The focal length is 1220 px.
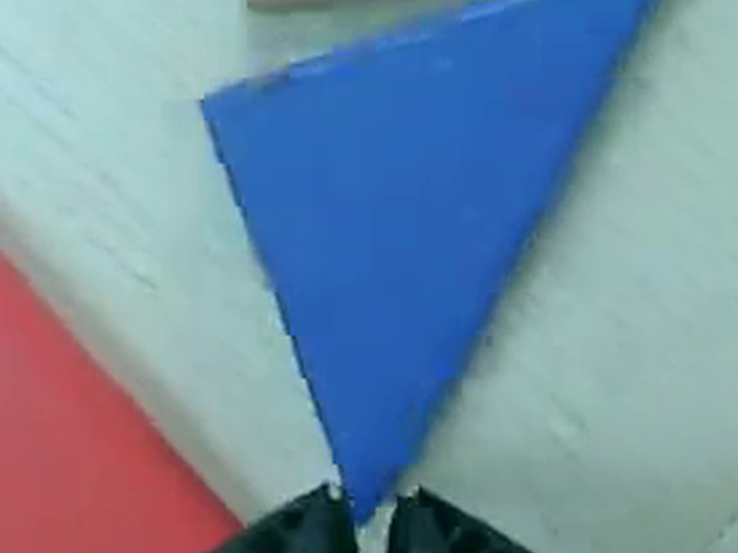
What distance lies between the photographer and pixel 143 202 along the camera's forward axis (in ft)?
0.441

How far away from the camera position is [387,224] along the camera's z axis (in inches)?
4.94

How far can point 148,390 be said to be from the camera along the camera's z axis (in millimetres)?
138

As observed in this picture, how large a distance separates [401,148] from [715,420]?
0.047m

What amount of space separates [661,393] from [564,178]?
2.7cm

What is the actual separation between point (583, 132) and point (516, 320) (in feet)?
0.073

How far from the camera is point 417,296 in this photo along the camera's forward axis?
12.7 cm

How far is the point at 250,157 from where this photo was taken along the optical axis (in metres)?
0.123

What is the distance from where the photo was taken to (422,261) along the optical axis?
126mm

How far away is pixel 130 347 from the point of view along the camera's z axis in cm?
13.7

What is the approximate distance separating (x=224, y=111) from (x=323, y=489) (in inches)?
1.59

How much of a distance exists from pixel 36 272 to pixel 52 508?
26mm

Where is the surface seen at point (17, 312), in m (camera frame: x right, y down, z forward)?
(-0.037, 0.004, 0.133)

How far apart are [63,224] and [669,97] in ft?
0.218

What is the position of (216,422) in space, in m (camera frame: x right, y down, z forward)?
(-0.017, 0.017, 0.138)

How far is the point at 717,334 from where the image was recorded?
13.2cm

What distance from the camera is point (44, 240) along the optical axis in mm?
136

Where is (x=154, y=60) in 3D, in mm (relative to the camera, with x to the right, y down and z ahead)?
(-22, -23, 132)
